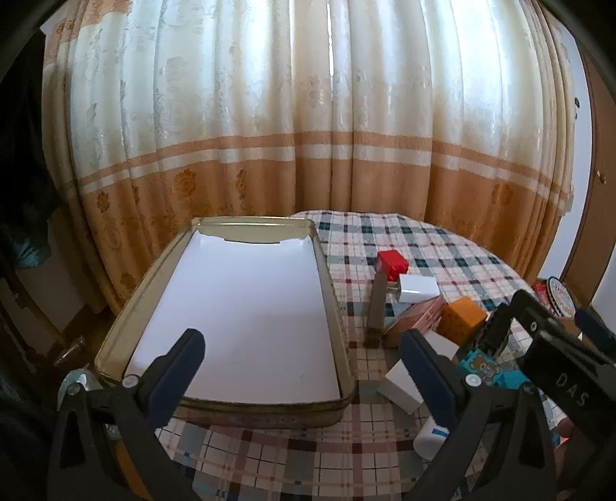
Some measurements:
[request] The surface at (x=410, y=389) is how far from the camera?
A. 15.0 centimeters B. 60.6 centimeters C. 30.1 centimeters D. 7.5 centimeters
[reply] A
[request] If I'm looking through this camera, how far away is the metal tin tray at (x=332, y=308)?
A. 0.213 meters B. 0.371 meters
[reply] A
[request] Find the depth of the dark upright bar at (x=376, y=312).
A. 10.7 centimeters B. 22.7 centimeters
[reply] B
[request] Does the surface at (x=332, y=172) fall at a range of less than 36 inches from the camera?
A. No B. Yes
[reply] B
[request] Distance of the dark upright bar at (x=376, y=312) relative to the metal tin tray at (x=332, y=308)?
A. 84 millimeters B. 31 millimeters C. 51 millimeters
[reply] C
